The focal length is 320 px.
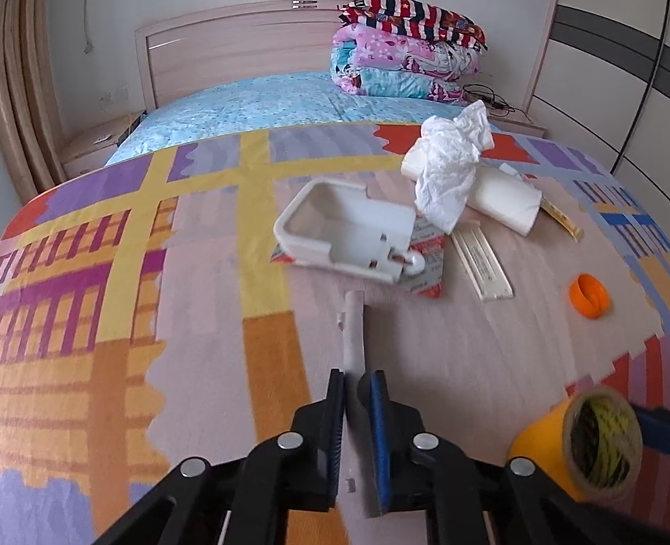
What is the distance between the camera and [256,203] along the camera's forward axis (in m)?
0.203

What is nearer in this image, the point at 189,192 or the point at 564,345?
the point at 564,345

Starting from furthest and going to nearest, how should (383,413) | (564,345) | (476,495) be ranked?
(564,345), (383,413), (476,495)

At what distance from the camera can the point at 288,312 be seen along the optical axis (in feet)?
0.490

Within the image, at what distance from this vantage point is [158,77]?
1263 mm

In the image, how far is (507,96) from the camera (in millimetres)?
1656

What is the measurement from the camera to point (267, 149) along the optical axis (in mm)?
252

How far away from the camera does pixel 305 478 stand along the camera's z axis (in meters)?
0.066

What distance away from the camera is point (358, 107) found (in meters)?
1.082

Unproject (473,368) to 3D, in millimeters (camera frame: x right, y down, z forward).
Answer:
(64, 44, 132)

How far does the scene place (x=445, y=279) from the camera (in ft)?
0.546

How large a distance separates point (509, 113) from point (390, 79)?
873mm

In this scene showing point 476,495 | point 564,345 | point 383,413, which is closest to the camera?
point 476,495

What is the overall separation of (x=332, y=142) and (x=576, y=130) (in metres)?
1.998

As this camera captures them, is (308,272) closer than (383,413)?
No

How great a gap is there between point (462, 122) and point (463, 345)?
0.469 feet

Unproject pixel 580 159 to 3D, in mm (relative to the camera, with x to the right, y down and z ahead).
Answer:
(337, -170, 321)

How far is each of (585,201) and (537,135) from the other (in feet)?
5.818

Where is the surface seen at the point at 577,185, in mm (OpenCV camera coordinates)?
(268, -106, 266)

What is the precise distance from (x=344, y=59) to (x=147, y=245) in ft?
4.956

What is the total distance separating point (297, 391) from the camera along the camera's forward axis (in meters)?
0.124

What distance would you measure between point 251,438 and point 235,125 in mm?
1064

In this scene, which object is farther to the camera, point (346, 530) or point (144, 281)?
point (144, 281)
